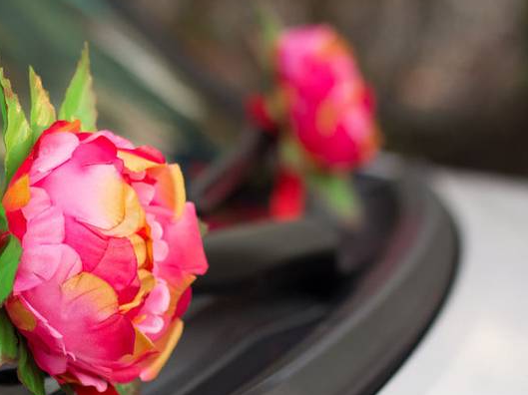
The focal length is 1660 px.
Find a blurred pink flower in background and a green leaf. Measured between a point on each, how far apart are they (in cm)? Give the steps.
Blurred pink flower in background: at (325, 98), depth ≈ 98.0 cm
Green leaf: at (12, 129), depth ≈ 59.7 cm
Offset in the image plane ≈ 16.7 cm
Depth offset = 98.0 - 59.7 = 38.3 cm
Total distance = sqrt(offset in the image plane^2 + depth offset^2) = sqrt(16.7^2 + 38.3^2) = 41.8 cm
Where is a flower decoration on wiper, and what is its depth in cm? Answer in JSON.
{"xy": [82, 259], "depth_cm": 57.8}
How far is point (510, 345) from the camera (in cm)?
73.5
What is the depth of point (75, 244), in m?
0.58
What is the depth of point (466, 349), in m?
0.72
